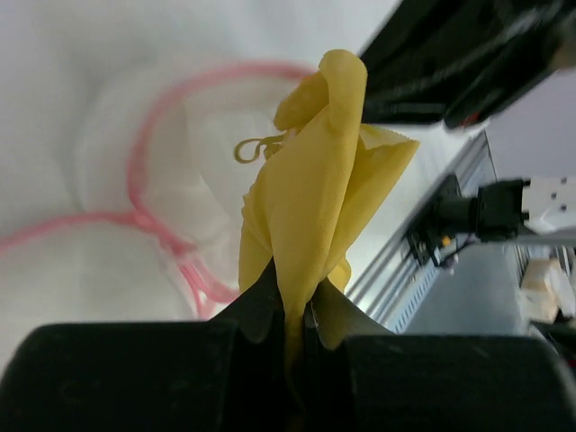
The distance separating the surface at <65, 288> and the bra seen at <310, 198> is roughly 20.9 cm.
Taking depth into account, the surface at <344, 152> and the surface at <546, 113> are 77.5 cm apart.
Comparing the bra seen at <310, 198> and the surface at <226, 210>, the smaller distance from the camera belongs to the bra seen at <310, 198>.
